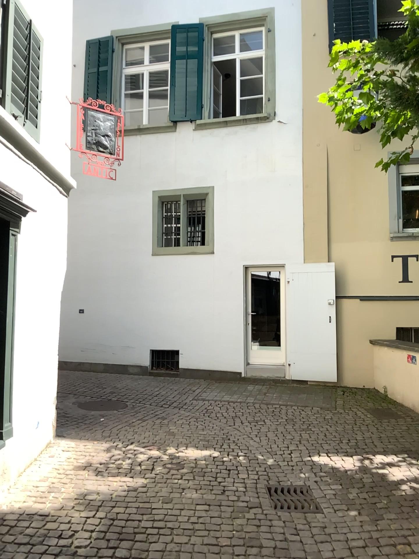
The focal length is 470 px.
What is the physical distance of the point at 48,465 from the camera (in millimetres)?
4215

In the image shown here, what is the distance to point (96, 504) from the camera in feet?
11.5

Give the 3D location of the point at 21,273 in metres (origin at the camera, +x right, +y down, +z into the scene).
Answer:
(-1.71, -0.04, 4.22)

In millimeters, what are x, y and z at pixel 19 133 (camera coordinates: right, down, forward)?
(-1647, -1248, 4016)

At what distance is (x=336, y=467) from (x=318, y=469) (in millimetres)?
182

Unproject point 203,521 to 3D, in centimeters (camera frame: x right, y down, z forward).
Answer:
(-5, 174, 332)

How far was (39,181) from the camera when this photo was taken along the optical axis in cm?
444

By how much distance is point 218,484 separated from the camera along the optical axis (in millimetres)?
3994

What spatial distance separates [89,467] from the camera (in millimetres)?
4227

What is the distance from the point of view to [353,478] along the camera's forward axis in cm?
418

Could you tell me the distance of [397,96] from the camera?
156 inches

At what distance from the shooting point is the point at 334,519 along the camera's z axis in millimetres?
3400

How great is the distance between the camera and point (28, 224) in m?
4.23

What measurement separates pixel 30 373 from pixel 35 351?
20 centimetres
